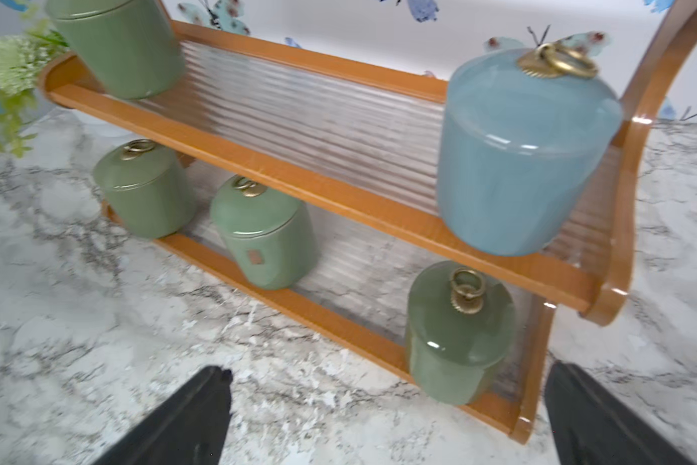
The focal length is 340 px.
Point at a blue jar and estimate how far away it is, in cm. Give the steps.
Pixel: (533, 116)
Edges: (446, 103), (585, 183)
Span in the image = sqrt((585 - 446)^2 + (183 - 103)^2) = 160 px
True span ≈ 6.8 cm
Distance from the camera = focal length * true span / span in the image = 340 * 6.8 / 160 = 14.4 cm
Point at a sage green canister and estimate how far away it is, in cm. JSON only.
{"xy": [105, 13], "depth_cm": 25.1}
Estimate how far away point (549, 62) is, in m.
0.14
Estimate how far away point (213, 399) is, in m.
0.09
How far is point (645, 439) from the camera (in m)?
0.07
